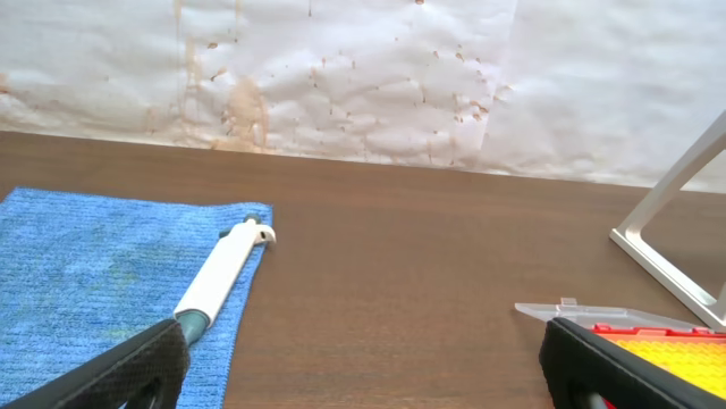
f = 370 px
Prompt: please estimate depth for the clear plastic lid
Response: 36.3cm.

